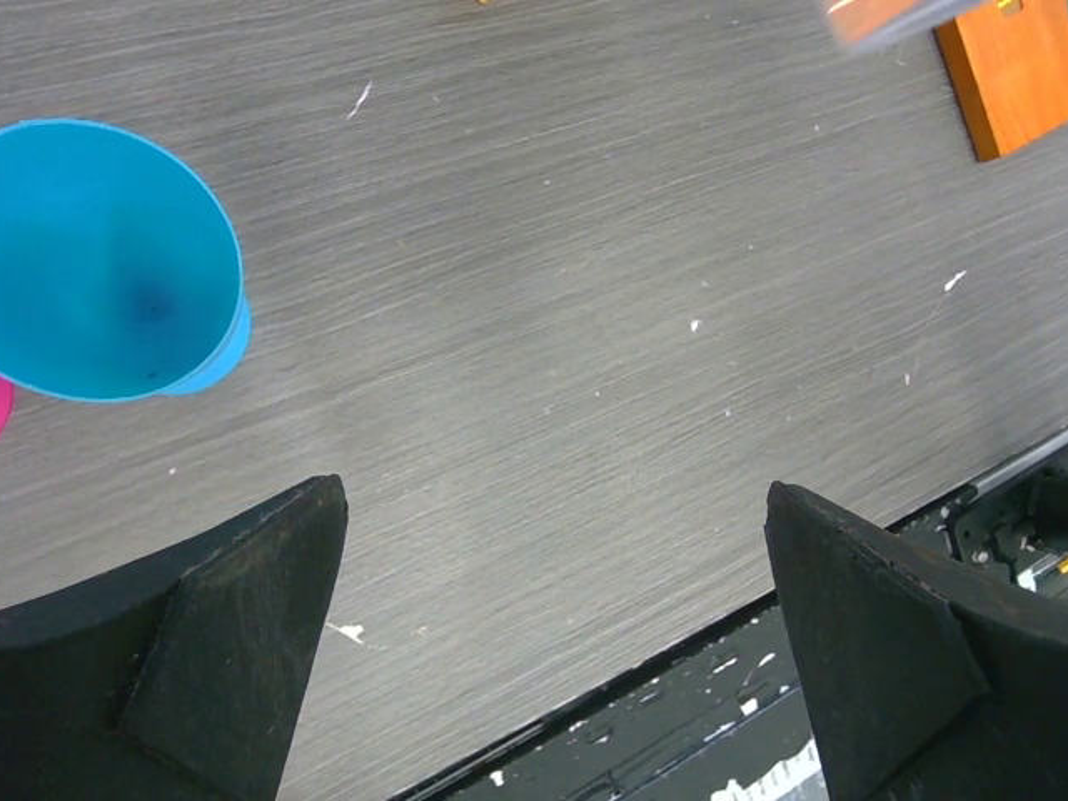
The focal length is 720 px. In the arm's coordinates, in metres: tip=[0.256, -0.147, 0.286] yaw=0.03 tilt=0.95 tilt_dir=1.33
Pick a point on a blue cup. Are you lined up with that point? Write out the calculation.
Blue cup: at (77, 251)
Spot straight below the gripper: (389, 448)
Offset right in the image ≈ -0.130 m
Offset up in the image ≈ 0.081 m
Image right, in the arm's axes = (cos(yaw), sin(yaw)) = (cos(0.03), sin(0.03)) = (1.000, 0.030)
Image up, in the arm's axes = (-sin(yaw), cos(yaw)) = (-0.030, 1.000)
Move = offset right × image right + offset up × image up = -0.130 × (1.000, 0.030) + 0.081 × (-0.030, 1.000) = (-0.132, 0.077) m
Goal = tip + move = (0.256, -0.147) + (-0.132, 0.077) = (0.124, -0.070) m
Distance to move = √((-0.132)² + 0.077²) = 0.153 m
Lined up (within 0.02 m)? 0.153 ≥ 0.02, so no
